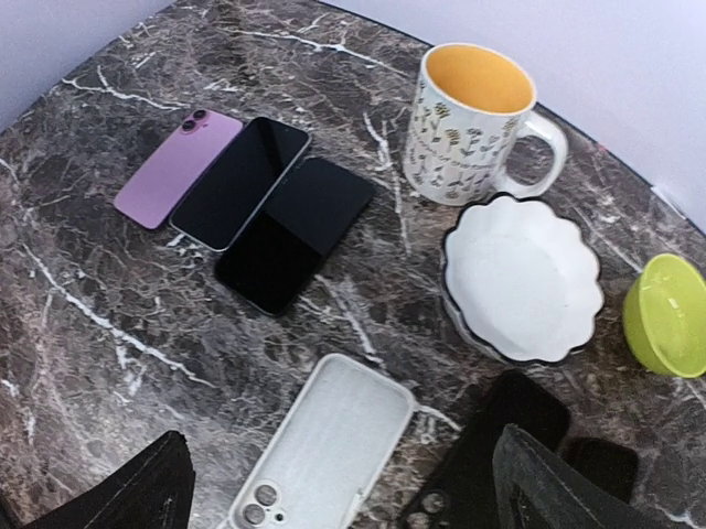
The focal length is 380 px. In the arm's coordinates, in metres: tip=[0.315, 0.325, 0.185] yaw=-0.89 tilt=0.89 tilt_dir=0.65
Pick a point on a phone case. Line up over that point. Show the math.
Phone case: at (317, 471)
Where the gripper would land: (336, 443)
Error right in the image ≈ -0.012 m
Error up in the image ≈ -0.020 m
Image right, in the arm's axes = (cos(yaw), sin(yaw)) = (cos(-0.89), sin(-0.89)) = (0.629, -0.777)
Image up, in the arm's axes = (-sin(yaw), cos(yaw)) = (0.777, 0.629)
Move = error right · image right + error up · image up = -0.012 · (0.629, -0.777) + (-0.020) · (0.777, 0.629) = (-0.023, -0.003) m
Target = tip + move = (0.315, 0.325) + (-0.023, -0.003) = (0.292, 0.322) m
Distance to move = √((-0.023)² + (-0.003)²) = 0.023 m
Lined up before the move (within 0.02 m)? 0.023 ≥ 0.02, so no
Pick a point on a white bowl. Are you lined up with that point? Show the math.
White bowl: at (521, 274)
Where the gripper would land: (336, 443)
Error right in the image ≈ 0.153 m
Error up in the image ≈ 0.126 m
Image right, in the arm's axes = (cos(yaw), sin(yaw)) = (cos(-0.89), sin(-0.89)) = (0.629, -0.777)
Image up, in the arm's axes = (-sin(yaw), cos(yaw)) = (0.777, 0.629)
Move = error right · image right + error up · image up = 0.153 · (0.629, -0.777) + 0.126 · (0.777, 0.629) = (0.194, -0.040) m
Target = tip + move = (0.315, 0.325) + (0.194, -0.040) = (0.509, 0.285) m
Distance to move = √(0.194² + (-0.040)²) = 0.198 m
Lined up (within 0.02 m)? 0.198 ≥ 0.02, so no
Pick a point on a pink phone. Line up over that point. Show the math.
Pink phone: at (174, 165)
Where the gripper would land: (336, 443)
Error right in the image ≈ -0.161 m
Error up in the image ≈ 0.241 m
Image right, in the arm's axes = (cos(yaw), sin(yaw)) = (cos(-0.89), sin(-0.89)) = (0.629, -0.777)
Image up, in the arm's axes = (-sin(yaw), cos(yaw)) = (0.777, 0.629)
Move = error right · image right + error up · image up = -0.161 · (0.629, -0.777) + 0.241 · (0.777, 0.629) = (0.086, 0.277) m
Target = tip + move = (0.315, 0.325) + (0.086, 0.277) = (0.401, 0.602) m
Distance to move = √(0.086² + 0.277²) = 0.290 m
Lined up before the move (within 0.02 m)? 0.290 ≥ 0.02, so no
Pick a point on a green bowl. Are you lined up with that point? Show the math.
Green bowl: at (665, 302)
Where the gripper would land: (336, 443)
Error right in the image ≈ 0.319 m
Error up in the image ≈ 0.093 m
Image right, in the arm's axes = (cos(yaw), sin(yaw)) = (cos(-0.89), sin(-0.89)) = (0.629, -0.777)
Image up, in the arm's axes = (-sin(yaw), cos(yaw)) = (0.777, 0.629)
Move = error right · image right + error up · image up = 0.319 · (0.629, -0.777) + 0.093 · (0.777, 0.629) = (0.273, -0.189) m
Target = tip + move = (0.315, 0.325) + (0.273, -0.189) = (0.588, 0.136) m
Distance to move = √(0.273² + (-0.189)²) = 0.332 m
Lined up (within 0.02 m)? 0.332 ≥ 0.02, so no
